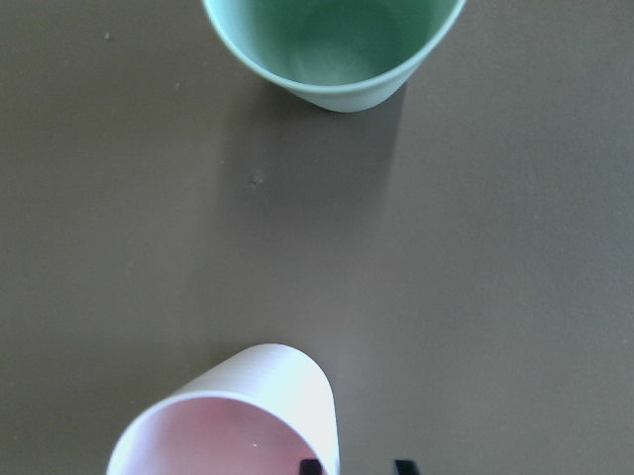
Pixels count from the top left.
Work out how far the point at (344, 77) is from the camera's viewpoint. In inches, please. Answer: It's 8.2 in away.
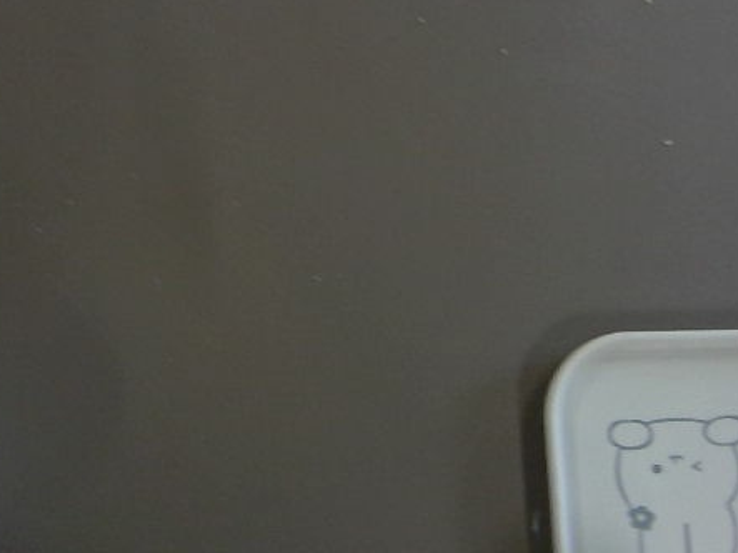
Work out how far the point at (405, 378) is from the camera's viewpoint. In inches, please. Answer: It's 12.4 in away.
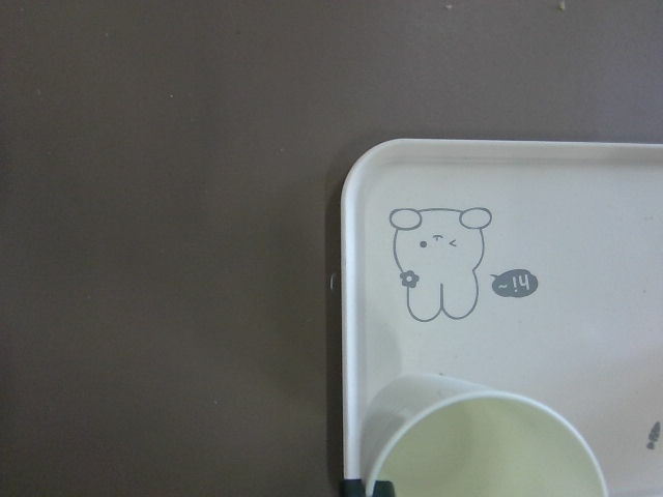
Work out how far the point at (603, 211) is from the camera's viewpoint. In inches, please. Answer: It's 11.4 in away.
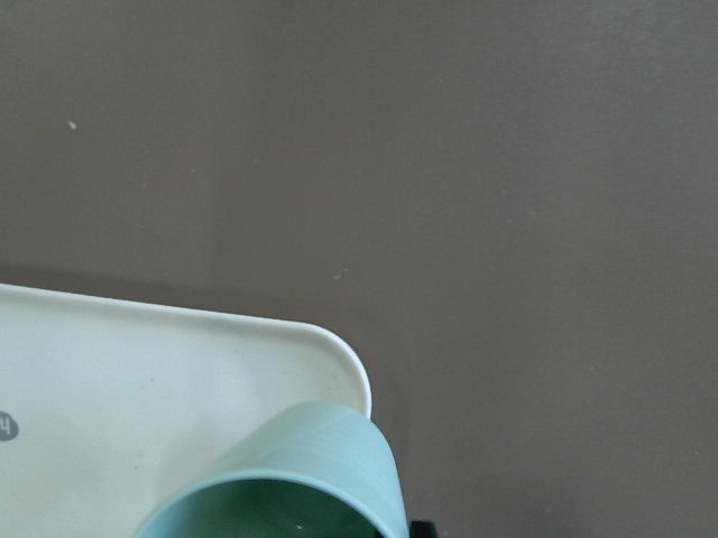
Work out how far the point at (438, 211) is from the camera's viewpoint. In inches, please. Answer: It's 9.2 in away.
